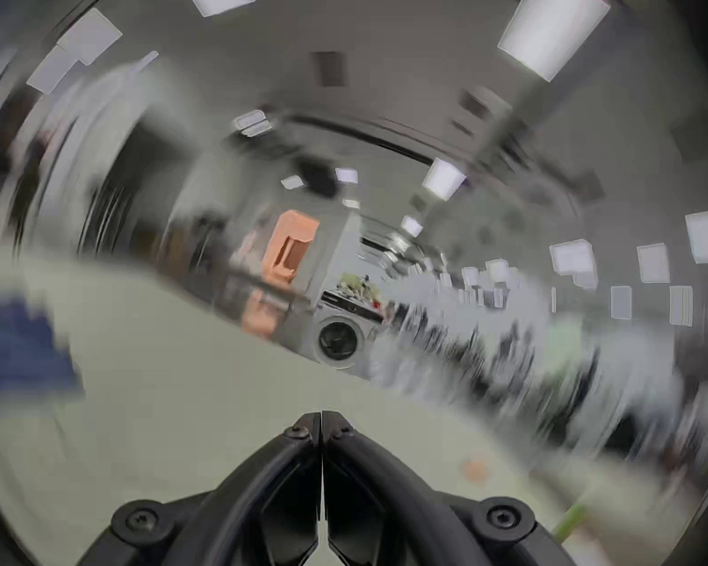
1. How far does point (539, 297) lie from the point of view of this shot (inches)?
244.8 inches
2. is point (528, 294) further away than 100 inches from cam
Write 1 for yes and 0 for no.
1
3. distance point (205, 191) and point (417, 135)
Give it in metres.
5.576 metres
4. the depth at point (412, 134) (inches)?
236.6 inches
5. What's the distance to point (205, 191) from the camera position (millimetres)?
5391 millimetres
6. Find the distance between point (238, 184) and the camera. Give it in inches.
256.4 inches
